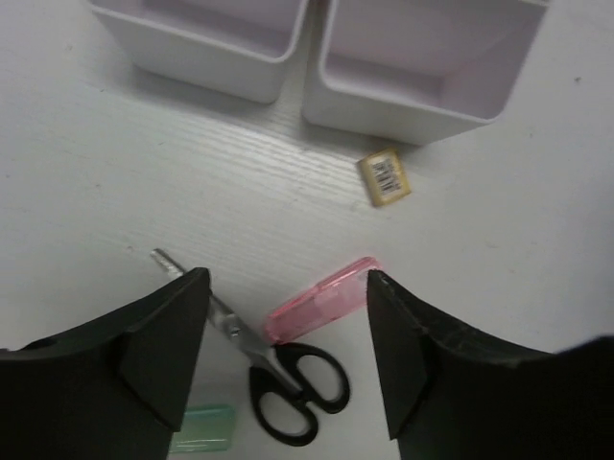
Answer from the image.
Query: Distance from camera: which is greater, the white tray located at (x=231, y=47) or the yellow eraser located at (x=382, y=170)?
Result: The more distant is the yellow eraser.
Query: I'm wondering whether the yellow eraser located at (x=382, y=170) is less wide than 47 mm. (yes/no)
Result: yes
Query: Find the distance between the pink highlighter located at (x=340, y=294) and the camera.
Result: 23.8 cm.
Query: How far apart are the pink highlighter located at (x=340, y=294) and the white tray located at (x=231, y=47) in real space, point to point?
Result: approx 15.1 cm
